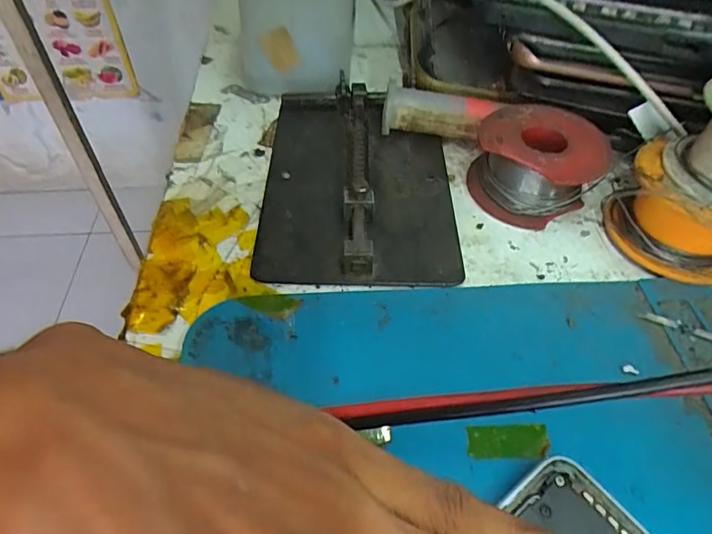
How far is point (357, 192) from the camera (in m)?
0.195
